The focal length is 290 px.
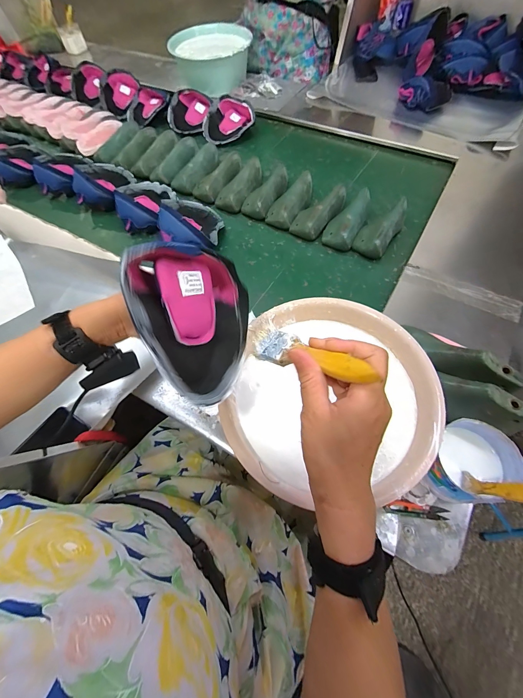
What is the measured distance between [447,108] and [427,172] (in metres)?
0.312

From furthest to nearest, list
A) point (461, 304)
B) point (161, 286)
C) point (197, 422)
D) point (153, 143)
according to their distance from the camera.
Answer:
point (153, 143) → point (461, 304) → point (197, 422) → point (161, 286)

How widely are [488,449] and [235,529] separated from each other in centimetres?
38.9

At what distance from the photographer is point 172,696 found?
176 mm

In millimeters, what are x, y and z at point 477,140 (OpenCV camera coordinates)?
(684, -660, 917)

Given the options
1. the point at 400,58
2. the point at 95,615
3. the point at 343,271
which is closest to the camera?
the point at 95,615

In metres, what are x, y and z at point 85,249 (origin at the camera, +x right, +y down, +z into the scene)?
(-0.400, -0.227, 0.659)

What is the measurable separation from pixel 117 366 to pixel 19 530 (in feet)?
0.609

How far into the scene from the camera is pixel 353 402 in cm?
21.3

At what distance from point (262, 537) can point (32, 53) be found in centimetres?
234.7

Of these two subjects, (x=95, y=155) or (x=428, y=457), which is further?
(x=95, y=155)

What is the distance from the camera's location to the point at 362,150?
0.966m

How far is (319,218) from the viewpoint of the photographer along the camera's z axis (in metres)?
0.745

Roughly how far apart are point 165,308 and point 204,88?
4.394 feet

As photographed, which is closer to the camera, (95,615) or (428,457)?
(95,615)

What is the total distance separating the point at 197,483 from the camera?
0.460 m

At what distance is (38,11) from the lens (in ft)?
4.832

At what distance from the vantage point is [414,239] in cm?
75.0

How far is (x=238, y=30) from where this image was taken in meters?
1.118

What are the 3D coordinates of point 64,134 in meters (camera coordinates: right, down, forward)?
(-0.705, -0.767, 1.038)

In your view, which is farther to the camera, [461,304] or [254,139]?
[254,139]

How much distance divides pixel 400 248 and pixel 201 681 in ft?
2.731

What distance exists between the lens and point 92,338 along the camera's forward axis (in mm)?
336
